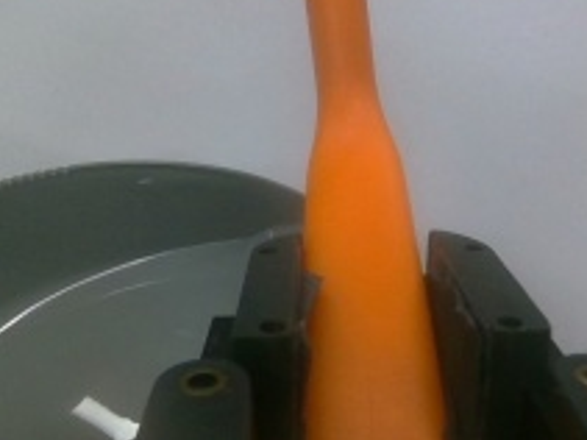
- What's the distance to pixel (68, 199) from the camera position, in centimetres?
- 19.8 cm
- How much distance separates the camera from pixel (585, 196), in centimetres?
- 21.3 cm
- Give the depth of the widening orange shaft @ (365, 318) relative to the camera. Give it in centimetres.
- 9.3 cm
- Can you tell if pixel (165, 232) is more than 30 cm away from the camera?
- No
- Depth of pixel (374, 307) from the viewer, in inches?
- 3.7 in
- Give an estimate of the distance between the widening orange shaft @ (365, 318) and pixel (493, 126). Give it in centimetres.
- 17.9 cm
